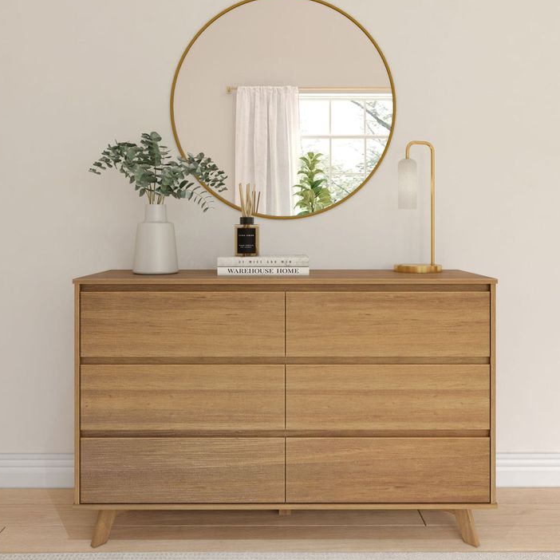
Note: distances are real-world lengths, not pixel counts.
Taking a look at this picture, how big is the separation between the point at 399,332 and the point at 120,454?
1013mm

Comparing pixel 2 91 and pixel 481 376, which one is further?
pixel 2 91

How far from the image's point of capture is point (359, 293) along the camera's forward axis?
6.29 feet

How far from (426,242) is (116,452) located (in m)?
1.47

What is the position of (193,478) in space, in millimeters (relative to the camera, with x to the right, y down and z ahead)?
(-289, 663, 1947)

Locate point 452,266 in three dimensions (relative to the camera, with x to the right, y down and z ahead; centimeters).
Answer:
(73, -6, 244)

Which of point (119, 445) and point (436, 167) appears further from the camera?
point (436, 167)

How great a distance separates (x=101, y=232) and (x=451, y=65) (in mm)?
1626

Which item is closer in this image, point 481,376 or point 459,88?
point 481,376

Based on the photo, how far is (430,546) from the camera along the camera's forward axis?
2022 mm

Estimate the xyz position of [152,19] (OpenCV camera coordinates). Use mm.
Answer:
(-528, -1081, 2397)

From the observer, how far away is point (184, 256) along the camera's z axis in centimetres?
246

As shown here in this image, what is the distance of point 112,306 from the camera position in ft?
6.31

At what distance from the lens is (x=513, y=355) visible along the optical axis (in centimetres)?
248

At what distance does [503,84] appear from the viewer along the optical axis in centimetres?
240

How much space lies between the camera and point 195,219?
8.03ft

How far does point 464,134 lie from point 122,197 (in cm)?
146

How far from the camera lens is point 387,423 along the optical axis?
6.33 ft

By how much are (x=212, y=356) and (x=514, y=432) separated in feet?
4.64

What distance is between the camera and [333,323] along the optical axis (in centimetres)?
192

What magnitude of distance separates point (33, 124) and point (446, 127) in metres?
1.73
